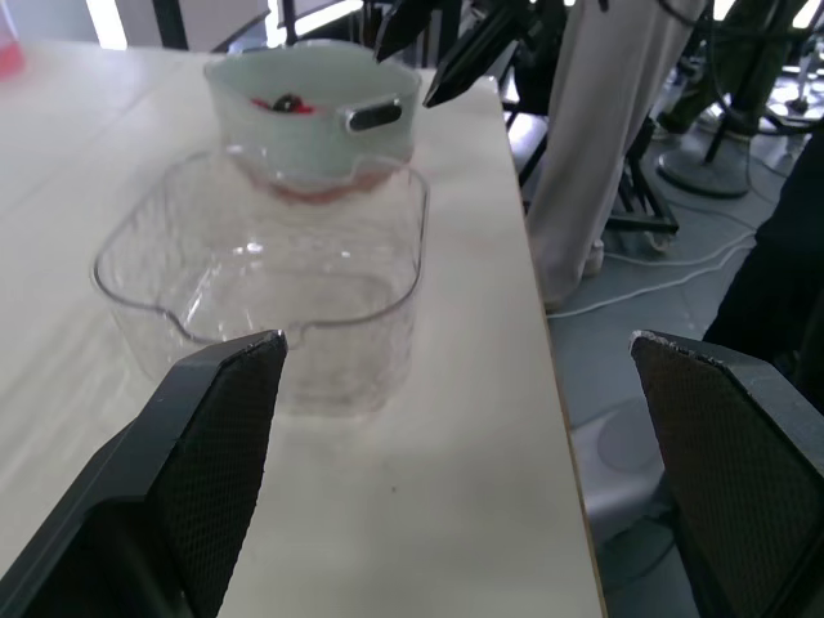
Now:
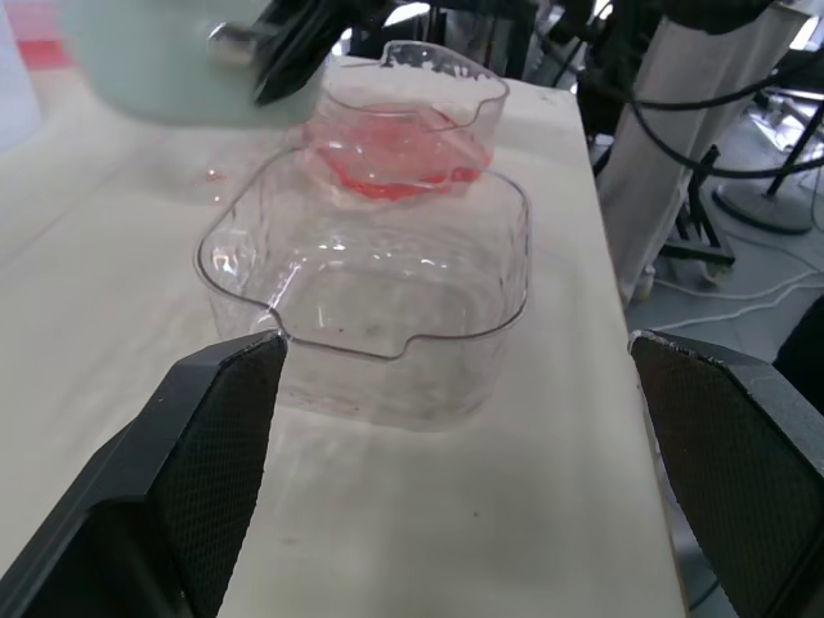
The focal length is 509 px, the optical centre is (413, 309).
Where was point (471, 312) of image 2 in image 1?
[390, 297]
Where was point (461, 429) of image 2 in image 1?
[377, 411]
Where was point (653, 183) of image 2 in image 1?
[591, 160]
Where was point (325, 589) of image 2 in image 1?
[241, 576]
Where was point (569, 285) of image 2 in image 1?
[486, 264]
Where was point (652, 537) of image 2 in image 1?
[559, 492]
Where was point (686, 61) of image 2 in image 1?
[609, 39]
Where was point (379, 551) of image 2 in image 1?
[295, 535]
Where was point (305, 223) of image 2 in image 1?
[223, 228]
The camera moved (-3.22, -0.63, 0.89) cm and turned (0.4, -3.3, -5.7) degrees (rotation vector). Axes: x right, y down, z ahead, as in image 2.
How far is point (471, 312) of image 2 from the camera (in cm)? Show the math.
Same point in image 1: (390, 297)
Lens distortion: small
Corrected for the turn = (390, 297) rotated by (-0.4, 3.3, 5.7) degrees = (420, 300)
Shift in x = 420 - 471 = -51 px
Pixels from centre = 420 - 413 = 7 px
Depth = (focal length · move right - pixels from centre · move ahead) / shift = (509 · (-3.22) - 7 · 0.89) / (-51) = (-1638.98 - 6.23) / (-51) = -1645.21 / (-51) = 32.3 cm
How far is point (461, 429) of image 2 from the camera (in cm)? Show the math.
Same point in image 1: (377, 411)
Lens distortion: small
Corrected for the turn = (377, 411) rotated by (-0.4, 3.3, 5.7) degrees = (396, 412)
Shift in x = 396 - 461 = -65 px
Pixels from centre = 396 - 413 = -17 px
Depth = (focal length · move right - pixels from centre · move ahead) / shift = (509 · (-3.22) - (-17) · 0.89) / (-65) = (-1638.98 - (-15.13)) / (-65) = -1623.85 / (-65) = 25.0 cm
